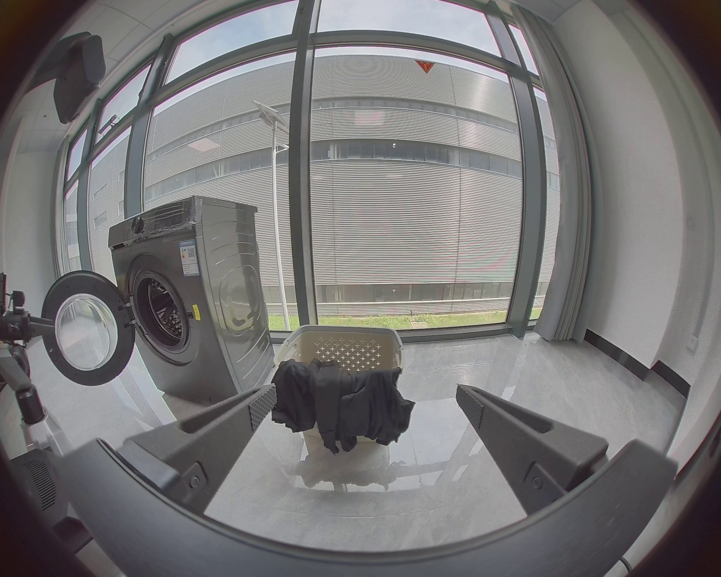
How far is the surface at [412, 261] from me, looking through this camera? 1160 millimetres
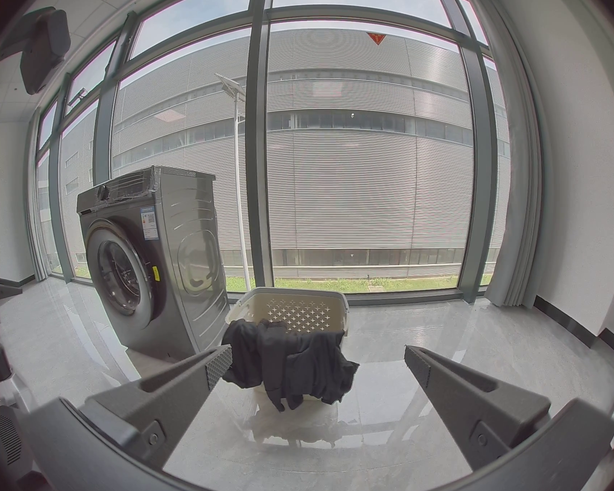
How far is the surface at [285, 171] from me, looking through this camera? 1082 millimetres
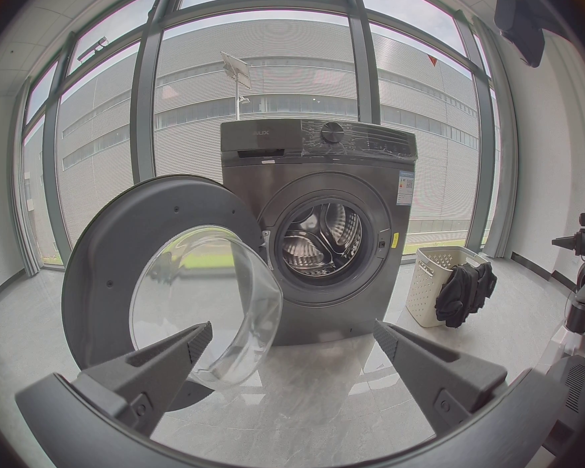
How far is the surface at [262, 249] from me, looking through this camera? 461 millimetres
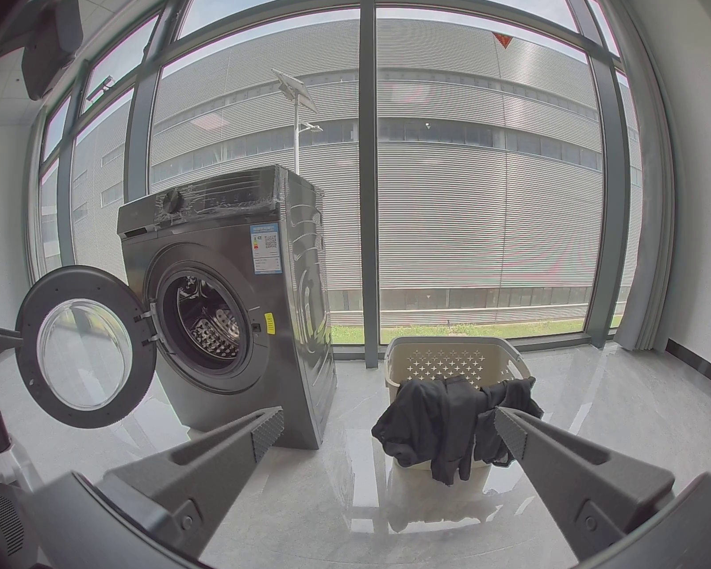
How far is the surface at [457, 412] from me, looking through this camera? 417 millimetres
